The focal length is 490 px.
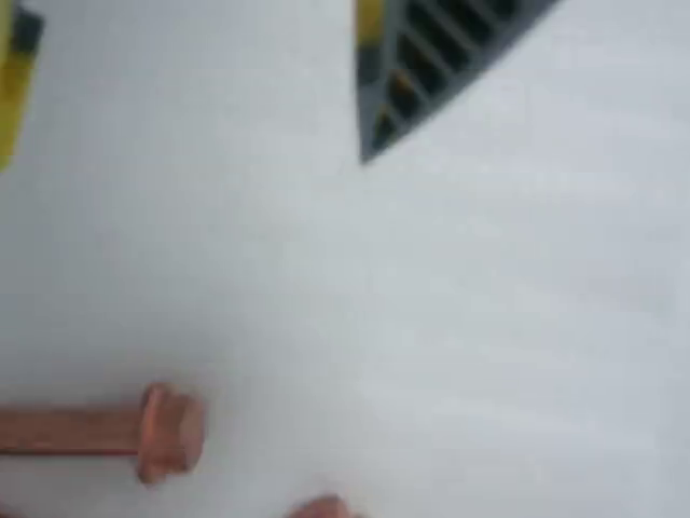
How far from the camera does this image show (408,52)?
79mm

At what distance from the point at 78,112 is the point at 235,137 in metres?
0.08

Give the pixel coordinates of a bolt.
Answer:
(102, 428)

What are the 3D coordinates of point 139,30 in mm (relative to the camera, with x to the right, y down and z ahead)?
(-94, -107, 238)

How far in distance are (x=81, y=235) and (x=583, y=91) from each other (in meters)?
0.24

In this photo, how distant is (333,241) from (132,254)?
0.303ft

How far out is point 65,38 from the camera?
0.784ft

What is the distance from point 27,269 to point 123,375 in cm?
6.7

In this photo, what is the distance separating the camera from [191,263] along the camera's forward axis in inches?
8.79

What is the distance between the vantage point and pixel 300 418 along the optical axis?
214 millimetres

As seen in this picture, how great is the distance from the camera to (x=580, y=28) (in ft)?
0.74

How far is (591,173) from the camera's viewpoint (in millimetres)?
219

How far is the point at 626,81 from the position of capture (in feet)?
0.73

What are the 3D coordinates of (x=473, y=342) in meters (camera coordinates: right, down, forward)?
(0.061, 0.039, 0.214)

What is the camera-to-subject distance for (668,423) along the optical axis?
0.676 feet
